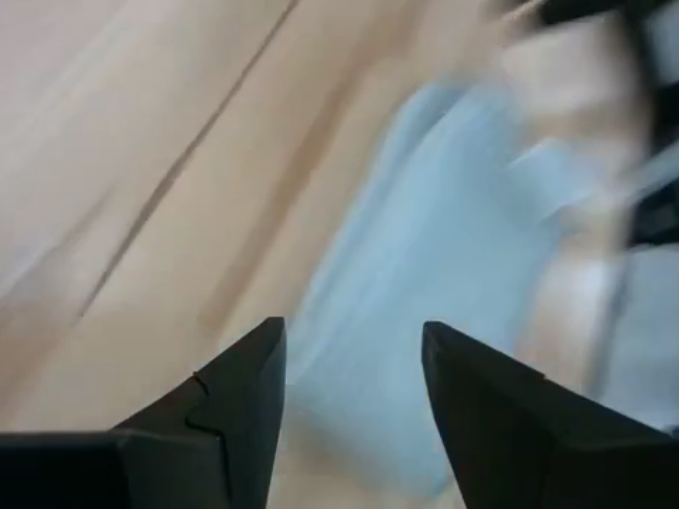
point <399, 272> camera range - 20 cm.
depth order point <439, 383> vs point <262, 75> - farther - Point <262, 75>.
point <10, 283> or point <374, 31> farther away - Point <374, 31>.
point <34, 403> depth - 12 cm.
